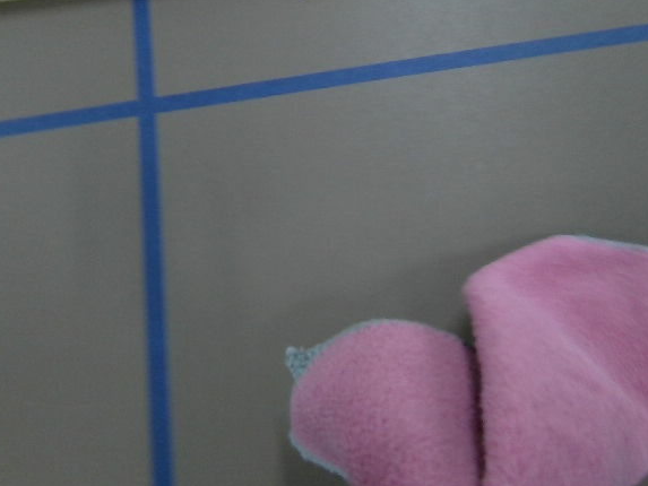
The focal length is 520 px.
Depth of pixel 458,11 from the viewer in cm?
28.9 cm.
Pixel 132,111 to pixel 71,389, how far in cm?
14.8 cm.
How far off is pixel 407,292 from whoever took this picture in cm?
25.1 cm.
